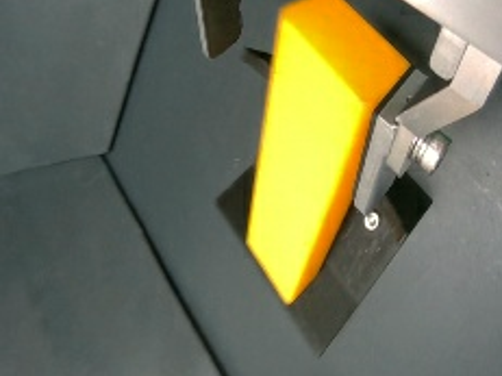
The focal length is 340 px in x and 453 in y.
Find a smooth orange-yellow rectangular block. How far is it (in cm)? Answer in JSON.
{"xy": [331, 70], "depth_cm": 12.9}
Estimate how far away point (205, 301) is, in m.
0.345
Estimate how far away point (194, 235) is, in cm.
34.6
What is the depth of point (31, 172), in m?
0.420
